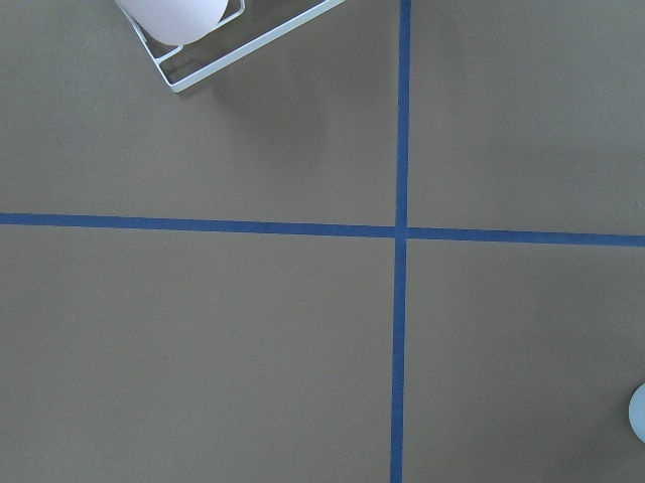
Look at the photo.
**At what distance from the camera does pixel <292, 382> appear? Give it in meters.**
0.398

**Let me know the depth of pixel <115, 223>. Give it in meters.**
0.412

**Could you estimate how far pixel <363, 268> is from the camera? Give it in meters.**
0.406

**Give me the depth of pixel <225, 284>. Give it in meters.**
0.406

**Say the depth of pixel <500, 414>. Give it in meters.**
0.394

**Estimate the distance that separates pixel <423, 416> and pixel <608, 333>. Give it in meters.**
0.173

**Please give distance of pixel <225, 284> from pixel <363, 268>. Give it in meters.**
0.120

